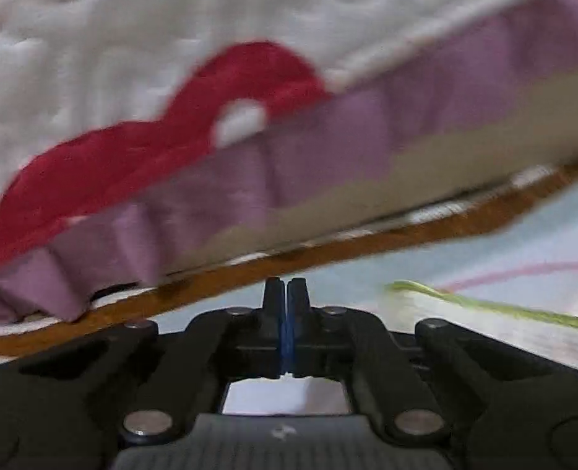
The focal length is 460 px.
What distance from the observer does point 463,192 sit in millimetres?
243

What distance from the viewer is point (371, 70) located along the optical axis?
17.8 cm

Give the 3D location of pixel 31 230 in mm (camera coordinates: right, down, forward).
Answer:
(-124, 1, 201)

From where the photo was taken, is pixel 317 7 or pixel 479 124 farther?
pixel 479 124

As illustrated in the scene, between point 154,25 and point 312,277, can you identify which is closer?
point 154,25

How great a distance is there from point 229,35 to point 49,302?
0.17 meters

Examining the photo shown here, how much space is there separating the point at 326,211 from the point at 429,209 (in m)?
0.06

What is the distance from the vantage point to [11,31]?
0.455 ft

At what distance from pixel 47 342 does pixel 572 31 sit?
315 mm

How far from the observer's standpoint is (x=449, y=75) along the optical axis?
184 millimetres

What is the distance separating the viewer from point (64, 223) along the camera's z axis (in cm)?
20.2

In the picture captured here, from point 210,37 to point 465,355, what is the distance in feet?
0.45

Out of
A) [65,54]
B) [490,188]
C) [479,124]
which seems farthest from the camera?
[490,188]

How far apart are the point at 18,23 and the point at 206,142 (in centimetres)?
9.2

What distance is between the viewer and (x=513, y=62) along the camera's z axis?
0.600 feet

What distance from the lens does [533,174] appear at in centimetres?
24.8

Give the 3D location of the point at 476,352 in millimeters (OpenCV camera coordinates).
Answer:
(37, 24, 86)

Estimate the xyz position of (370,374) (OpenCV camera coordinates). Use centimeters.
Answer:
(1.4, 2.5, 7.9)

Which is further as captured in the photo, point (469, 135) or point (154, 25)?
point (469, 135)

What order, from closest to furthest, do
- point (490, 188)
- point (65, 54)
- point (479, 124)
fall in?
1. point (65, 54)
2. point (479, 124)
3. point (490, 188)

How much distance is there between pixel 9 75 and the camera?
0.491 ft

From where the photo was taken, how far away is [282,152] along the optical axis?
198mm

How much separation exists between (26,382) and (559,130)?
0.26m
